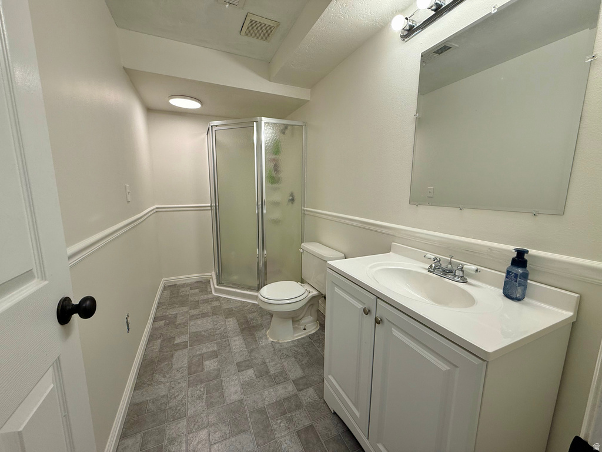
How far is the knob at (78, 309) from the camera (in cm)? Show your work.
Endpoints: (56, 313), (96, 302)
Real size ≈ 10.4 cm
Size in the image = √((96 − 56)² + (313 − 302)²) = 41 px
Focal length ≈ 240 px
Distance = focal length × real size ÷ size in the image = 240 × 10.4 ÷ 41 = 60.9 cm
